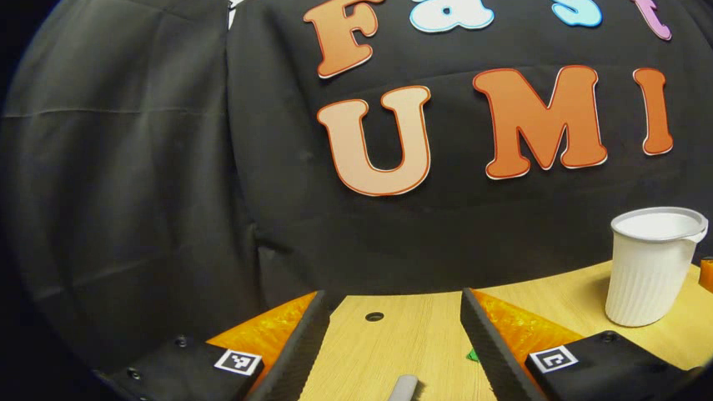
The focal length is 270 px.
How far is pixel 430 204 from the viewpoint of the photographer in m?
0.707

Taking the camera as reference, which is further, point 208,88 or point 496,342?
point 208,88

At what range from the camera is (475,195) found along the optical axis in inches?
26.48

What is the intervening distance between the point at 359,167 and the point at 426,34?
490 millimetres

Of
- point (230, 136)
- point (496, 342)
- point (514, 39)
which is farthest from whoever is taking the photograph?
point (230, 136)

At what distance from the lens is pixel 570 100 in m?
0.523

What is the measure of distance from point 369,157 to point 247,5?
0.914 meters

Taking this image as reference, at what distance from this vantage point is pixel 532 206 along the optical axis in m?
0.637

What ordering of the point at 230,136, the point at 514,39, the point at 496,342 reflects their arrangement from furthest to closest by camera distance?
the point at 230,136, the point at 514,39, the point at 496,342

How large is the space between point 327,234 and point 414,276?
0.296 metres

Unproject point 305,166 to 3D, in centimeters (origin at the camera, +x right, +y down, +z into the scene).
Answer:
(-15.2, -11.2, 77.5)

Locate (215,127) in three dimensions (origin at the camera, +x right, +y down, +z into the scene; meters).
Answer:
(-0.436, -0.234, 0.703)

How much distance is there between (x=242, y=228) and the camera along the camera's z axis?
75.0 cm

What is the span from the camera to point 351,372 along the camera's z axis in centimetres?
47.2

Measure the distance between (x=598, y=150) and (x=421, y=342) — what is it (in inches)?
30.56

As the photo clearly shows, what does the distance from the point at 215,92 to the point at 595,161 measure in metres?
1.199

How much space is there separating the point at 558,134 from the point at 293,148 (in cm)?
77.3

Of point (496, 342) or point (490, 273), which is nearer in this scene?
point (496, 342)

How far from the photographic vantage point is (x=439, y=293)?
0.763 metres

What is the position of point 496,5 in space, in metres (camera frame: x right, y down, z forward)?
(0.415, -0.689, 0.527)

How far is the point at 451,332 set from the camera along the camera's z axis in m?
0.558

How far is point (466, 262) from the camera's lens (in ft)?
2.351
